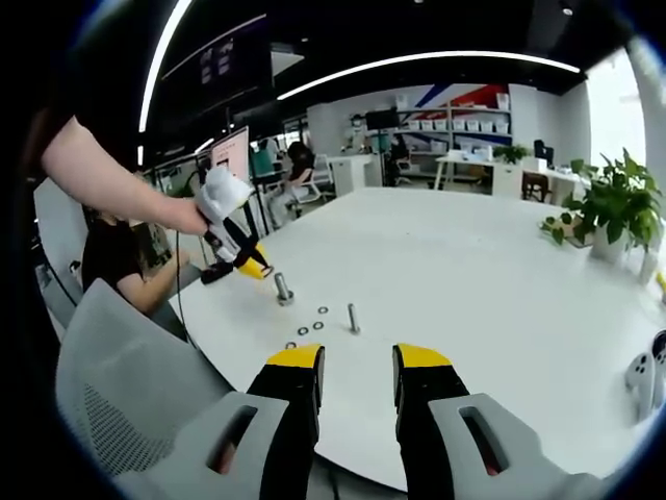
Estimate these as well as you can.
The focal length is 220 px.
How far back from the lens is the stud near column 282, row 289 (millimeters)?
About 415mm from the camera.

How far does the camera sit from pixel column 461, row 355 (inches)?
10.4in or so.

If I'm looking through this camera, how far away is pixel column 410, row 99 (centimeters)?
I'd say 440.0cm.

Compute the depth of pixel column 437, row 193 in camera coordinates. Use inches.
That's 41.8in.

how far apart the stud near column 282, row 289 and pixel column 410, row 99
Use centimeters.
Roughly 571.6cm in a straight line.

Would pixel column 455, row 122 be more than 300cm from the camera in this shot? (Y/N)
Y

